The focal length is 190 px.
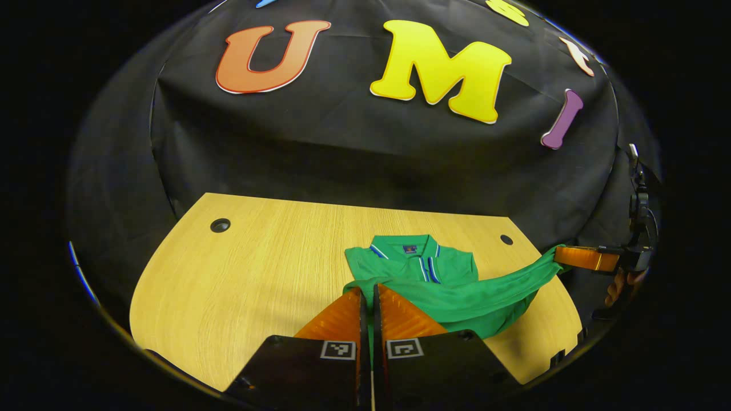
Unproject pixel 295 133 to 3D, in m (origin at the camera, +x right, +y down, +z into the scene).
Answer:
(-0.171, -0.212, 0.399)

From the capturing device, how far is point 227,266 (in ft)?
0.918

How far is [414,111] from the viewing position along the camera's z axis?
38.0cm

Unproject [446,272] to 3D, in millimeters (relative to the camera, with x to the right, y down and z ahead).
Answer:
(185, 163, 358)

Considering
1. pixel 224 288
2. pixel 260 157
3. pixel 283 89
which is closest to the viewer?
pixel 224 288

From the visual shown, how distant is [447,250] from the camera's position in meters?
0.420

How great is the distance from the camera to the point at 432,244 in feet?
1.411

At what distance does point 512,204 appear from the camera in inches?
22.08

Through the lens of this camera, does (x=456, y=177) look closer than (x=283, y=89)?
No

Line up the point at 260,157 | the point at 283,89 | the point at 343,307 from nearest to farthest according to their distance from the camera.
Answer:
the point at 343,307 → the point at 283,89 → the point at 260,157

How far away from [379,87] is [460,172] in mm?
355

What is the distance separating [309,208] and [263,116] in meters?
0.318

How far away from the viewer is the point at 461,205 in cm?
57.7

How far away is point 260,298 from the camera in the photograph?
0.811 feet

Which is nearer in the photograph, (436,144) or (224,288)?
(224,288)

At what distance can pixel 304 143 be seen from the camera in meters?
0.418

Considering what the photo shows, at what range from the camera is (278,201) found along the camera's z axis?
1.650ft

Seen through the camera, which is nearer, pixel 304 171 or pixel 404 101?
pixel 404 101

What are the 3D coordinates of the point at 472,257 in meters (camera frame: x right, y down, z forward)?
(0.286, 0.146, 0.409)

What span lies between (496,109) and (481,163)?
0.207m

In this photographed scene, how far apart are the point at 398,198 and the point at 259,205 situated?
415 mm

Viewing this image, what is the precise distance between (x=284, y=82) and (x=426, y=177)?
1.588ft

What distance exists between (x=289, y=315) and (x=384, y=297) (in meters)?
0.217
